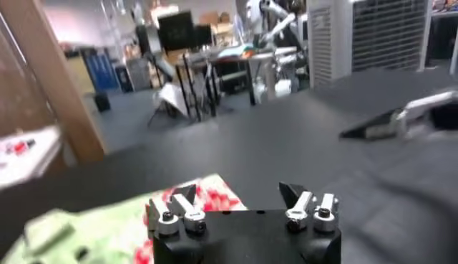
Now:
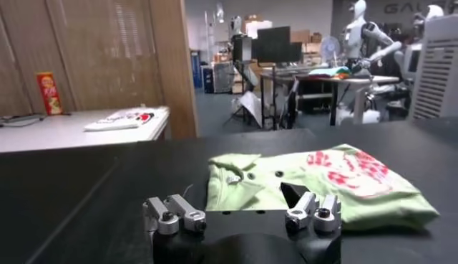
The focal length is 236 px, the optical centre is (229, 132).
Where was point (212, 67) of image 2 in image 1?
[124, 64]
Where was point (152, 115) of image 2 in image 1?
[31, 142]
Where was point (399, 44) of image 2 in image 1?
[293, 15]
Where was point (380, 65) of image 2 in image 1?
[282, 37]
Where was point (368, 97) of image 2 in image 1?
[277, 69]
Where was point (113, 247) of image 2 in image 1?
out of view
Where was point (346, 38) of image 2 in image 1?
[248, 15]
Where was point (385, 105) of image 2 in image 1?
[294, 72]
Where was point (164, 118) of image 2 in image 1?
[52, 141]
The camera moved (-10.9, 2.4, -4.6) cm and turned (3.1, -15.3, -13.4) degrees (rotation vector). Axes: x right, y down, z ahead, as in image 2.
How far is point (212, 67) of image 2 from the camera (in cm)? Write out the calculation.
Match in image 1: (124, 64)
Lens distortion: small
Corrected for the turn = (124, 64) rotated by (-3.1, 15.3, 13.4) degrees = (209, 68)
Shift in x = 209 - 212 = -3 px, too small to triangulate
Depth ~ 649.6 cm
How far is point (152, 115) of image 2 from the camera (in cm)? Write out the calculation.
Match in image 1: (31, 142)
Lens distortion: small
Corrected for the turn = (31, 142) rotated by (-3.1, 15.3, 13.4) degrees = (121, 120)
Shift in x = 121 - 152 = -31 px
Pixels from centre = 121 - 229 = -108 px
Depth = (focal length * move right - pixels from centre * move ahead) / shift = (236 * (-10.9) - (-108) * (-4.6)) / (-31) = (-2572.4 - 496.8) / (-31) = -3069.2 / (-31) = 99.0 cm
